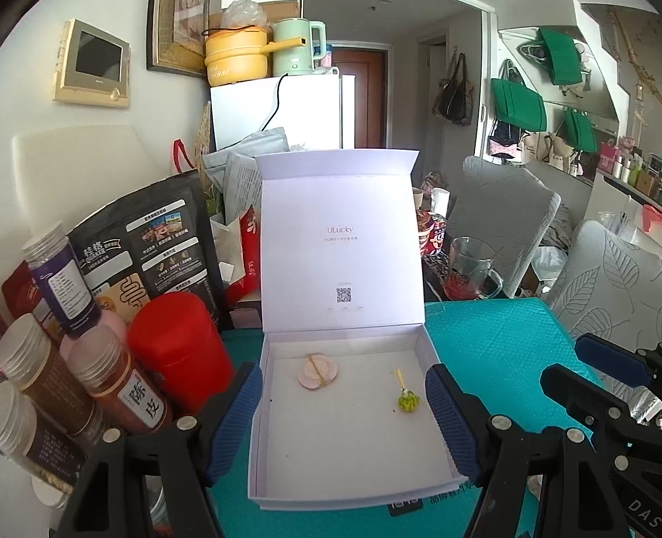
Compute the depth of the table seen at (489, 334) in camera coordinates.
Answer: 40 centimeters
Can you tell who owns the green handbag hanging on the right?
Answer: No, I can't tell.
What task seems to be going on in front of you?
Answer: It looks like small items are being put into or taken out of an open white box.
Is it the spot at pixel (285, 53) or the spot at pixel (570, 391) that's farther from the camera?
Answer: the spot at pixel (285, 53)
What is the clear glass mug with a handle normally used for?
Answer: It is normally used for holding drinks.
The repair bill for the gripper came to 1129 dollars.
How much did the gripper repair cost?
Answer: The gripper repair cost 1129 dollars.
What's the spatial distance between the table seen at (489, 334) and the spot at pixel (236, 346)?
Answer: 41 centimeters
